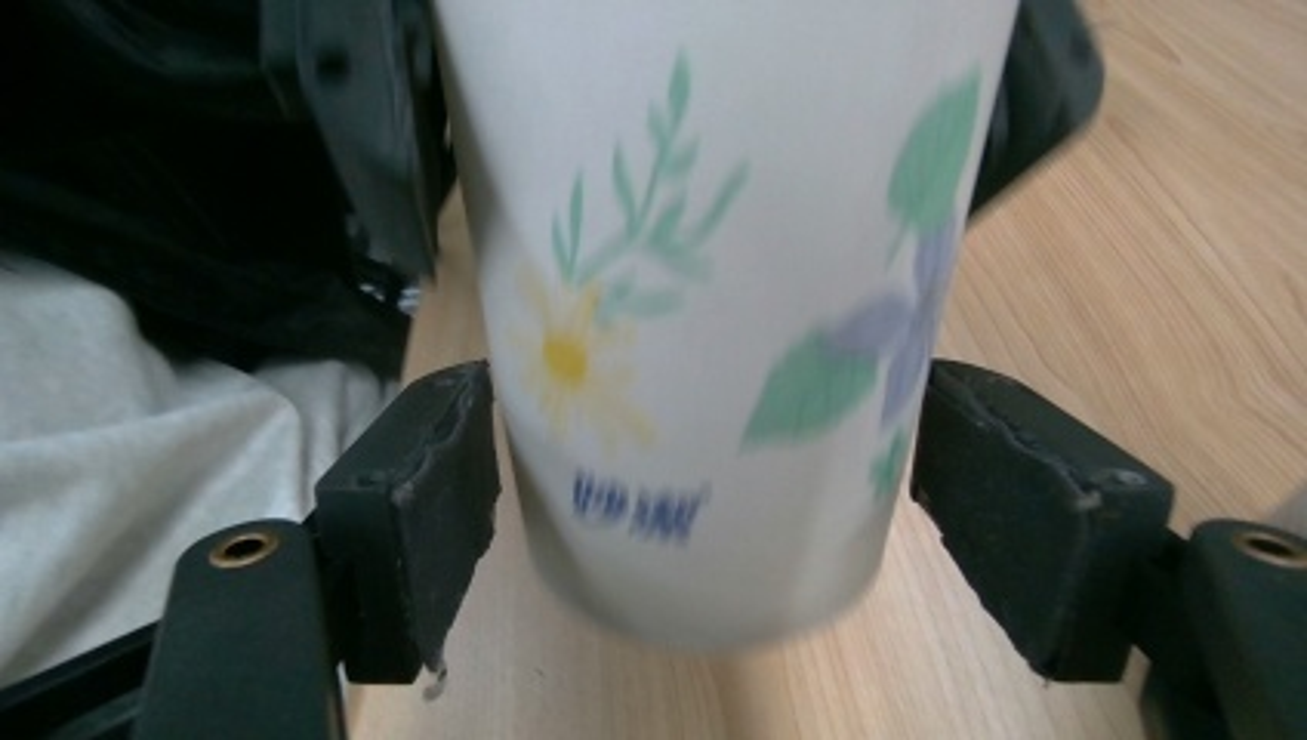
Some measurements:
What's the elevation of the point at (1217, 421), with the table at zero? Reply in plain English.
It's 0.0 centimetres up.

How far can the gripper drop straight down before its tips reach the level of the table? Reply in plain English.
I'd estimate 11.8 centimetres.

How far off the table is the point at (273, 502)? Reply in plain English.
Its height is 3.5 centimetres.

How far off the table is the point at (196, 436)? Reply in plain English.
It's 5.3 centimetres up.

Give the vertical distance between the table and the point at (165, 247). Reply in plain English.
It's 6.6 centimetres up.

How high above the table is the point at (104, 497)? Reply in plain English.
It's 6.4 centimetres up.

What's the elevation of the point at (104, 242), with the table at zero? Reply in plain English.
Its height is 8.1 centimetres.

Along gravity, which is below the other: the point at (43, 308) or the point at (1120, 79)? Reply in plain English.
It's the point at (1120, 79).

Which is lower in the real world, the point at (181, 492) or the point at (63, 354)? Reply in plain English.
It's the point at (181, 492).

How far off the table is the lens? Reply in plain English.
It's 20.9 centimetres up.

